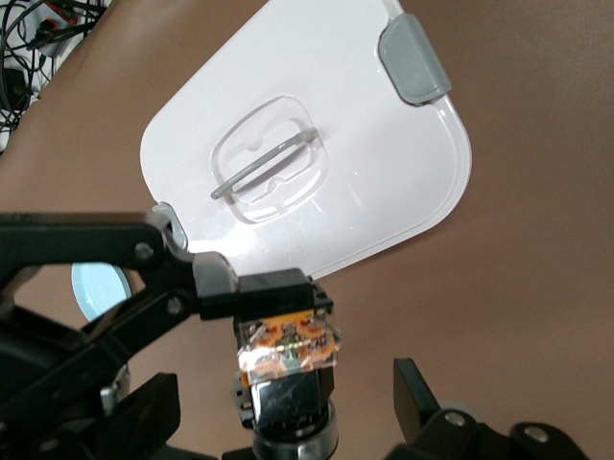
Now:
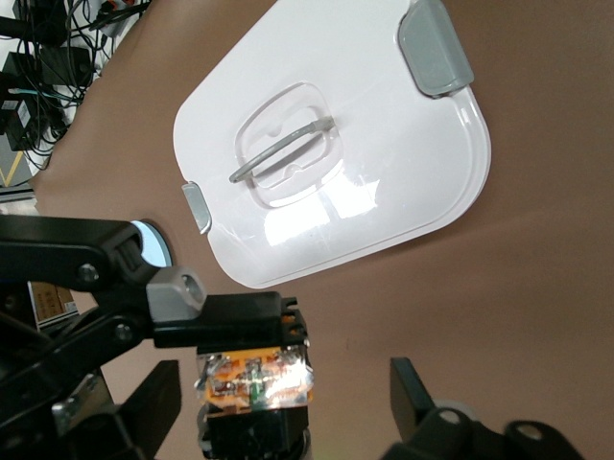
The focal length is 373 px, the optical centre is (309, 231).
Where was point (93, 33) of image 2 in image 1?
[29, 53]
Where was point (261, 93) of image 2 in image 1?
[238, 108]
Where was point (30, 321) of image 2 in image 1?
moved
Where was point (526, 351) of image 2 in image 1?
[504, 341]
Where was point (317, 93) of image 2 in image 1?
[298, 106]
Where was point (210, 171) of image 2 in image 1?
[184, 189]
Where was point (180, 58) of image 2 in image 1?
[134, 78]
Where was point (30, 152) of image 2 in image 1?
out of view
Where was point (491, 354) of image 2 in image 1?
[472, 348]
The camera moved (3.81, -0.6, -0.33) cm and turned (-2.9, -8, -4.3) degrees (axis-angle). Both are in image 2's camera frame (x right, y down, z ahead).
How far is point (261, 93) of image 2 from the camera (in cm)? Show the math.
Match in image 1: (238, 108)
Lens distortion: small
Without the rotation = (238, 108) rotated by (2.9, 8, 4.3) degrees = (300, 86)
Parallax in x = 300 - 261 = 39 px
Pixels from centre = 300 - 309 = -9 px
Depth = (focal length × move right - pixels from centre × move ahead) / parallax = (373 × 3.81 - (-9) × (-0.33)) / 39 = (1421.13 - 2.97) / 39 = 1418.16 / 39 = 36.4 cm
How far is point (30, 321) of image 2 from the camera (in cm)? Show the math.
Match in image 1: it moved, so can't triangulate
Depth by eye ≈ 20.5 cm
